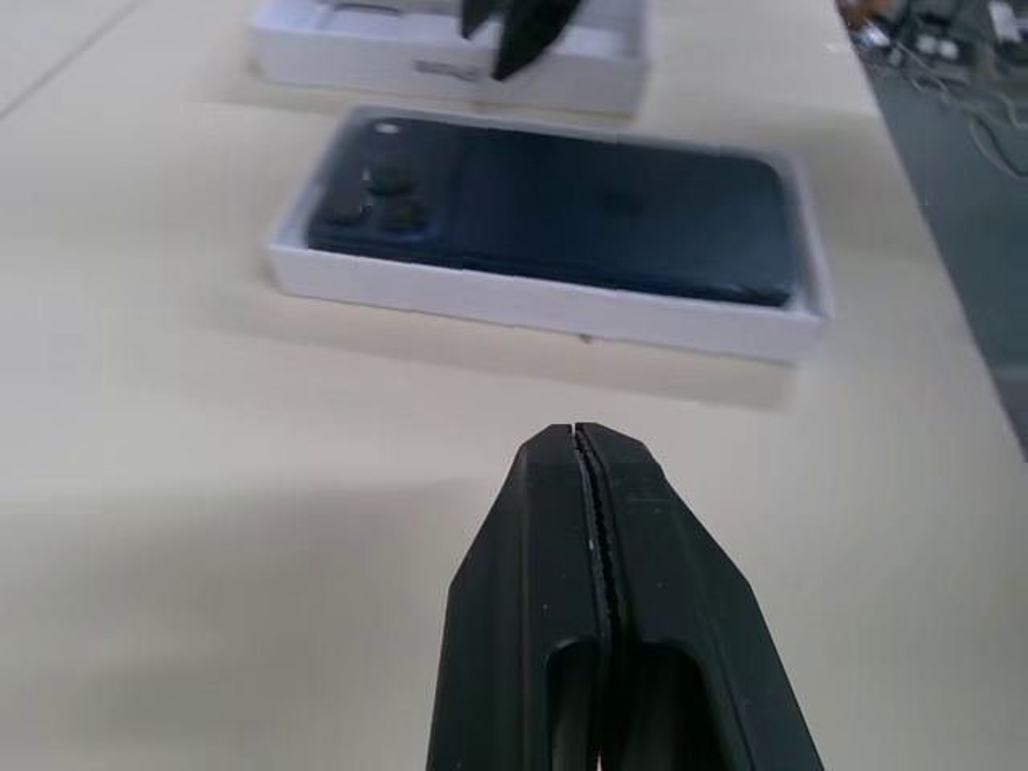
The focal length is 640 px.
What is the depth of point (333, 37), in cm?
27.4
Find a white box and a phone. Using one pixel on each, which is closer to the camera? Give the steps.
White box: at (408, 52), depth ≈ 27.6 cm
Phone: at (402, 208), depth ≈ 20.0 cm
Comparison: 20.0 < 27.6
Closer to the camera: phone
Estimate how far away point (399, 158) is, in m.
0.21
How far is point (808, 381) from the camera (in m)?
0.19
